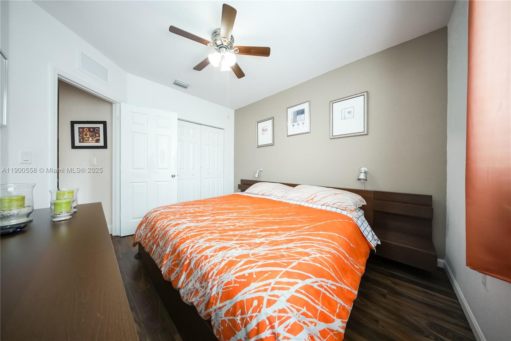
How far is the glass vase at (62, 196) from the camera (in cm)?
89.6
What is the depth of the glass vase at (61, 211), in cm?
73.2
